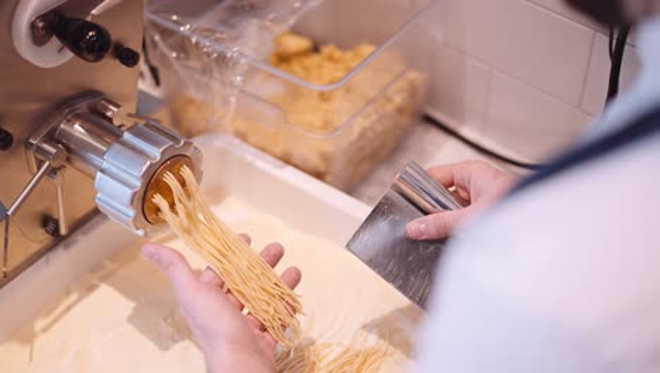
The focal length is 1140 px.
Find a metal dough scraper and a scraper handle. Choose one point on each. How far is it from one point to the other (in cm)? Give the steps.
Metal dough scraper: at (392, 233), depth ≈ 110.2 cm
Scraper handle: at (425, 191), depth ≈ 111.1 cm
Gap in the image plane ≈ 5.2 cm
Depth gap = 111.1 - 110.2 = 0.9 cm
Total distance = √(gap in the image plane² + depth gap²) = √(5.2² + 0.9²) = 5.3 cm
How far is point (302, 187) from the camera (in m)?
1.244
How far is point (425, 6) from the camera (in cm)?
131.7
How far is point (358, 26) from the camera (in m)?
1.379
